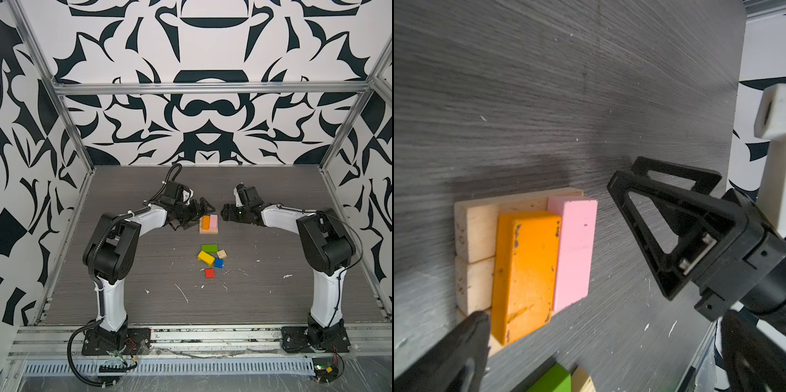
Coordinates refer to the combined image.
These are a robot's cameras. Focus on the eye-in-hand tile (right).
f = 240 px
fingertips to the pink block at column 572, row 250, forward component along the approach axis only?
0.050 m

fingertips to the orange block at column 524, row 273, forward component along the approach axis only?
0.026 m

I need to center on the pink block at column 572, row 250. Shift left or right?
left

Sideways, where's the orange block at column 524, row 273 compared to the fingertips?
left 0.036 m

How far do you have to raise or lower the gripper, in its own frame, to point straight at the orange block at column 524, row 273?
up 0.001 m

